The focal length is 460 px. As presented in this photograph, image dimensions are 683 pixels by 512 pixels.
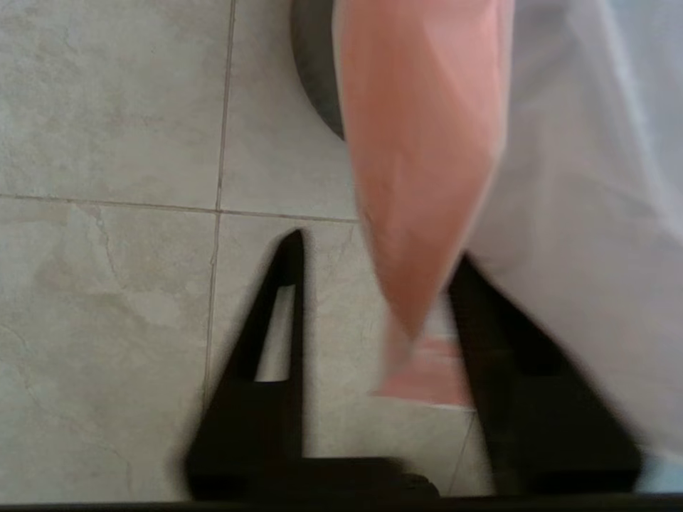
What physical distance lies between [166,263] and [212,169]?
0.09 meters

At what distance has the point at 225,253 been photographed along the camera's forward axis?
391 mm

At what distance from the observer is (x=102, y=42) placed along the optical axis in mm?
318

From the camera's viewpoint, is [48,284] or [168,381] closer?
[48,284]

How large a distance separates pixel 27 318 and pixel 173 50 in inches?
9.46

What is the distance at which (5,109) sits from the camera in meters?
0.31

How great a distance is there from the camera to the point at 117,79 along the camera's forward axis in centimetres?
32.8

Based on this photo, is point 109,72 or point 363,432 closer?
point 109,72

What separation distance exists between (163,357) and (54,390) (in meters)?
0.09

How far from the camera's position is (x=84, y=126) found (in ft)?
1.09

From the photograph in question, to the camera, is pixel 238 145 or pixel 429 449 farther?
pixel 429 449

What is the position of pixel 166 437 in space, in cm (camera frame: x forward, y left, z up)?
(43.6, 16.8, -17.4)

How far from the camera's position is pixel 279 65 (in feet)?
1.16

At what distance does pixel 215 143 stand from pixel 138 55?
79 millimetres

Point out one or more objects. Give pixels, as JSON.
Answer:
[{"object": "orange hem", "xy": [424, 143]}]

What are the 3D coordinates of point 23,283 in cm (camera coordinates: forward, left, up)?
(35.4, 24.9, -2.2)

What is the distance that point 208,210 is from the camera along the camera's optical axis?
37.7 cm

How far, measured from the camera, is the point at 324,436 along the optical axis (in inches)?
19.35
